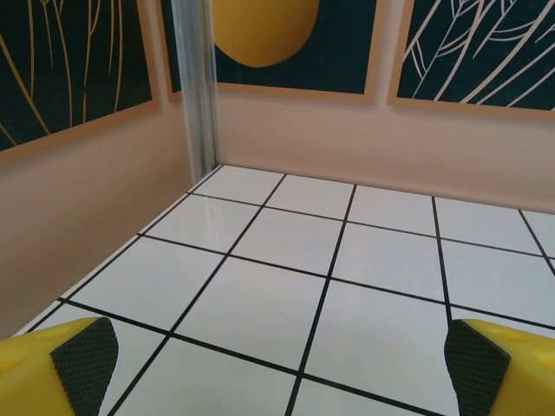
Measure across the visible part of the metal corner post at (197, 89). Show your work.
Actual size ≈ 5.1 cm
Opposite edges: (182, 91), (216, 87)
Size in the image = √((216 − 182)² + (91 − 87)²) = 34 px
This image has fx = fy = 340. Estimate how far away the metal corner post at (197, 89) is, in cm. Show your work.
Depth = focal length × actual size / size in the image = 340 × 5.1 / 34 = 51.0 cm
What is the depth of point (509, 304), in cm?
28.3
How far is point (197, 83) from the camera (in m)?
0.49
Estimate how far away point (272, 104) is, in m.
0.49
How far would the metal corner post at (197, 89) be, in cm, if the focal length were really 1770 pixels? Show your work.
Depth = focal length × actual size / size in the image = 1770 × 5.1 / 34 = 265.5 cm
